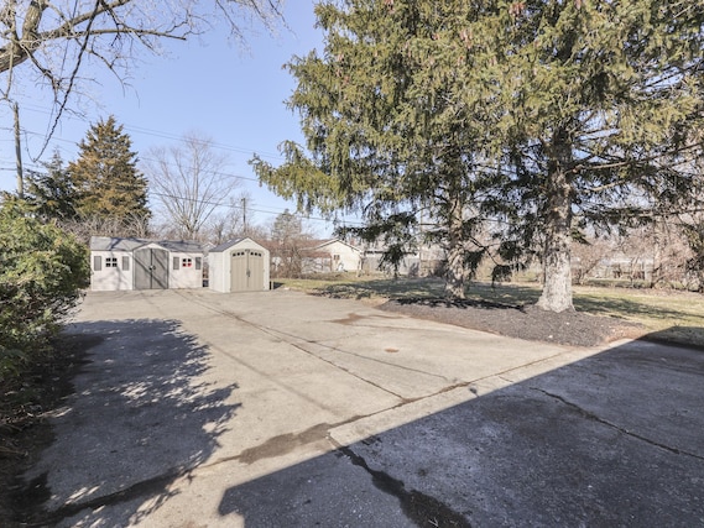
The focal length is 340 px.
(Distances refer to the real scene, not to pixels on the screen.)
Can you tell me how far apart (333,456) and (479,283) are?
21.9 meters

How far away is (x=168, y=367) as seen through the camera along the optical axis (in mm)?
4761

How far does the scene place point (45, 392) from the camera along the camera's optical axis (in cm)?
376

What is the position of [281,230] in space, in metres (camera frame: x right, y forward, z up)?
(-8.77, 41.39, 4.14)

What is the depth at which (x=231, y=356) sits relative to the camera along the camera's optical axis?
17.4 feet

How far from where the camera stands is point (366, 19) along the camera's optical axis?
8.22 meters

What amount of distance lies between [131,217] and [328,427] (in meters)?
31.4

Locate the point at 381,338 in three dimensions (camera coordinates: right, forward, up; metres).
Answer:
(0.58, 6.75, -1.48)

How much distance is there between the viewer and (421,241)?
11.1 m

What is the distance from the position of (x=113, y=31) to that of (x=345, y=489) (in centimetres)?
551

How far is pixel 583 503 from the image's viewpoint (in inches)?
85.8

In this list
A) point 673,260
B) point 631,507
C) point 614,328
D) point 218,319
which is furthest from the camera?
point 673,260

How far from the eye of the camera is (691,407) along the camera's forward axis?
3.72 meters

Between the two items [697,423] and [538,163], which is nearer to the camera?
[697,423]

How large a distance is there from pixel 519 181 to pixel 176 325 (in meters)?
9.66

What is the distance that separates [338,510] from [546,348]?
542 cm

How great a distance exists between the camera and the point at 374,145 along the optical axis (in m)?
7.85

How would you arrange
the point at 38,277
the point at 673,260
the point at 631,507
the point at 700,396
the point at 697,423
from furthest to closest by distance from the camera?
the point at 673,260, the point at 700,396, the point at 697,423, the point at 38,277, the point at 631,507

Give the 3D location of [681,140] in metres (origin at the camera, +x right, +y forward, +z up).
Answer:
(5.45, 5.78, 2.06)

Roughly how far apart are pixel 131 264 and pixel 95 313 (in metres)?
7.82

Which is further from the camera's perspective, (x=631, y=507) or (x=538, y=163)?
(x=538, y=163)

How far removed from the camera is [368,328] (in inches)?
304

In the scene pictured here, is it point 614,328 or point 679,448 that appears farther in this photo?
point 614,328
